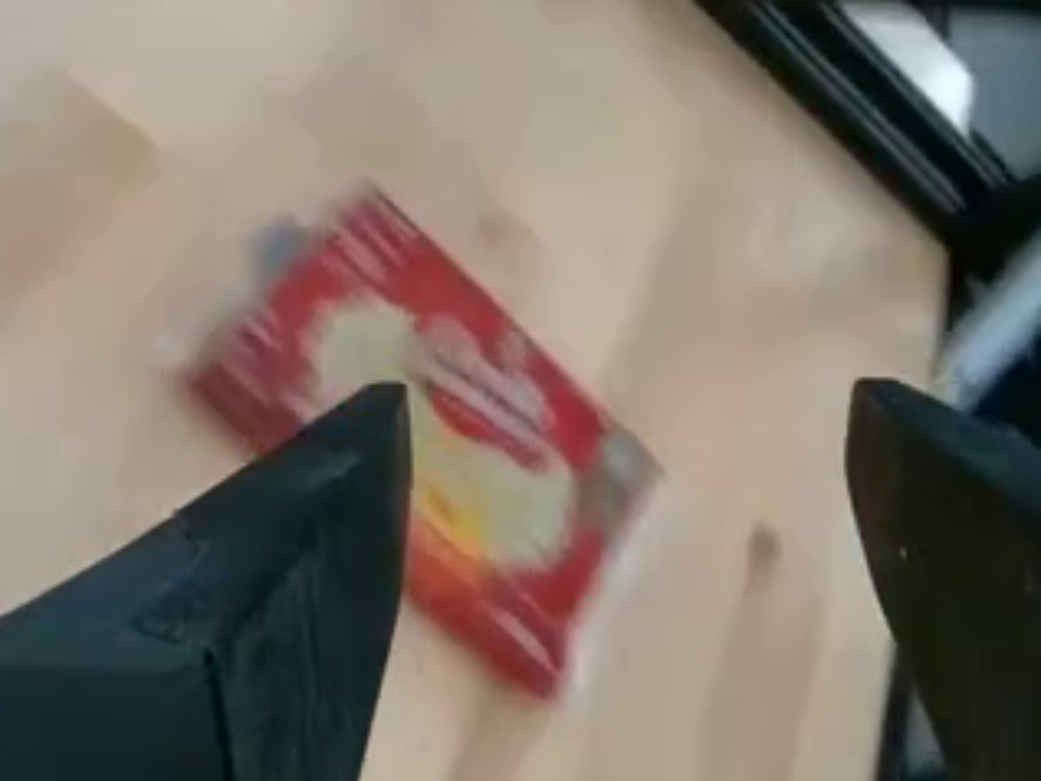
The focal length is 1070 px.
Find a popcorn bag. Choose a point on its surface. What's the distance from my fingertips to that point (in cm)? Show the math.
Where the fingertips would meet: at (639, 436), depth ≈ 11.0 cm
Popcorn bag: at (536, 474), depth ≈ 37.7 cm
Forward = object depth - fingertip depth = 37.7 - 11.0 = 26.7 cm
Right of the fingertips ≈ -1.1 cm
Down from the fingertips ≈ 6.0 cm
Total distance = sqrt(forward^2 + right^2 + down^2) = sqrt(26.7^2 + (-1.1)^2 + 6.0^2) = 27.4 cm
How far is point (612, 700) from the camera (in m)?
0.374
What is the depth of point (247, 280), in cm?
35.3
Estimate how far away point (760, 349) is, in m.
0.494
